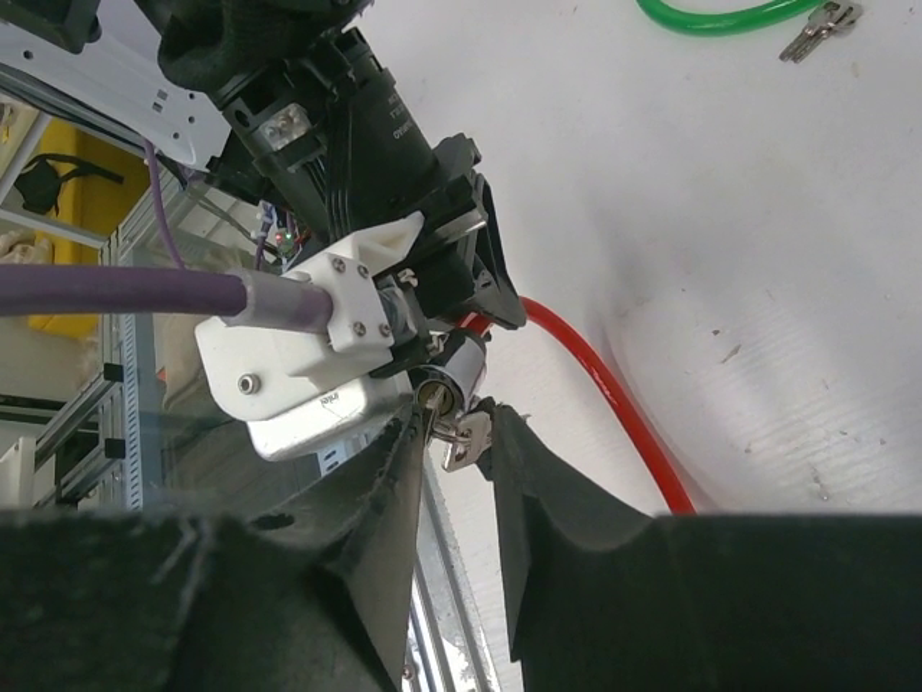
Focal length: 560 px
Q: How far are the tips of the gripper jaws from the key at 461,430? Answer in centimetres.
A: Roughly 1.2 cm.
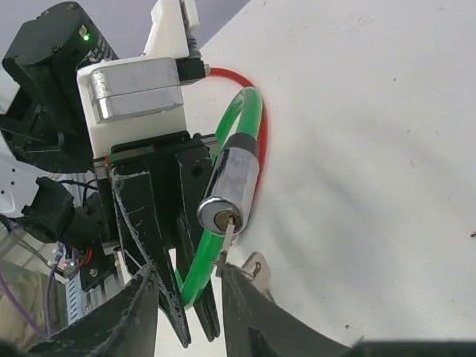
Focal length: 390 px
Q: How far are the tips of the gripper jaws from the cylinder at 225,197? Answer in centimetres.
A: Roughly 3.5 cm.
